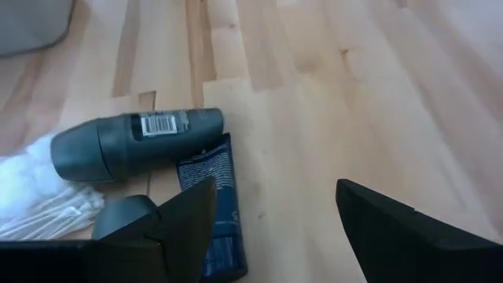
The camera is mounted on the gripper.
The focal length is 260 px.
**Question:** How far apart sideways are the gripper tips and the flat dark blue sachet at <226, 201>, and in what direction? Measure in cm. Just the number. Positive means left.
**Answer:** 2.7

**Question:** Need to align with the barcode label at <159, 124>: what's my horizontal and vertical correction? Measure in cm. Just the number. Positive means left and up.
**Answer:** (7.4, 0.9)

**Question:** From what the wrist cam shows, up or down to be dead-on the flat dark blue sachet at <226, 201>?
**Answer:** down

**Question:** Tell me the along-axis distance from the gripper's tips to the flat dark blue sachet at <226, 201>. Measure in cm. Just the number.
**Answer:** 3.6

